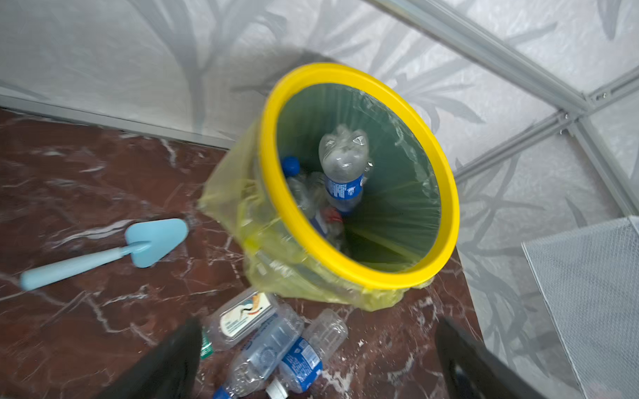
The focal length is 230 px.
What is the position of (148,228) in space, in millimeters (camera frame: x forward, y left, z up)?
(406, 297, -47)

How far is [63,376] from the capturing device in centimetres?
31.5

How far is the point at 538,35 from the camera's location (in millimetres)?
403

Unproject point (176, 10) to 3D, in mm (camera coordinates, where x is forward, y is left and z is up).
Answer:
(329, 203, 249)

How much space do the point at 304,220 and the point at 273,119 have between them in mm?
100

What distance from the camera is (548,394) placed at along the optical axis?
1.894 feet

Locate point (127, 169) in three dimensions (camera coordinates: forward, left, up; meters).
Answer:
(0.438, 0.359, 0.053)

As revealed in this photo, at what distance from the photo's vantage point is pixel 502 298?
2.232 feet

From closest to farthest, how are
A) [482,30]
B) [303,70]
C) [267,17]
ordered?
1. [303,70]
2. [267,17]
3. [482,30]

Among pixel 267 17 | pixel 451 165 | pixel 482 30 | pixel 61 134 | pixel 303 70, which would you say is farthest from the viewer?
pixel 451 165

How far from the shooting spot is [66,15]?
0.320 m

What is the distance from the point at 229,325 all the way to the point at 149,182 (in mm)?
293

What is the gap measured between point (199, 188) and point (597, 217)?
2.835ft

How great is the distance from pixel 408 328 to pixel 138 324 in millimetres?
543

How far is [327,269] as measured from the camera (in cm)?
21.6

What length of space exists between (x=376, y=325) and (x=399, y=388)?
0.122 m

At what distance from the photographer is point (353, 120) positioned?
383 mm

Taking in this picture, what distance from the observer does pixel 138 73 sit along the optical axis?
1.327 feet

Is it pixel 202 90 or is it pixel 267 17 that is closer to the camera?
pixel 267 17

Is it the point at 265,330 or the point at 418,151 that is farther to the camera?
the point at 265,330

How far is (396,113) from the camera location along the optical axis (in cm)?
36.0

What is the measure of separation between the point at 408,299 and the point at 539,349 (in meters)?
0.353

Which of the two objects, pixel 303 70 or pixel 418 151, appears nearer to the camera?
pixel 303 70
